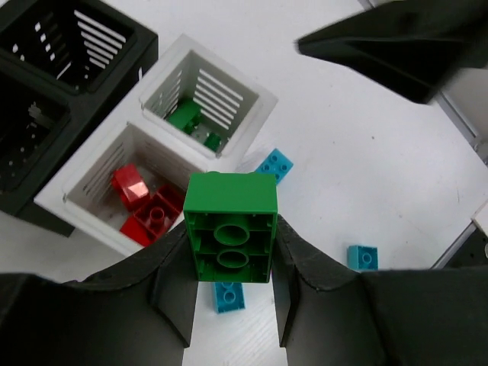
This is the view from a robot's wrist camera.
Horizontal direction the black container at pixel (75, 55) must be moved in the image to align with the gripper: right.
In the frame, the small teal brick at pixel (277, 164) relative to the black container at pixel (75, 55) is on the right.
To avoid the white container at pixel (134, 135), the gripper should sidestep right.
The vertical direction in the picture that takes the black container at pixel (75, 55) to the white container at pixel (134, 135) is down.
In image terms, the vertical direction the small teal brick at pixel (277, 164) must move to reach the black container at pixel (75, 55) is up.
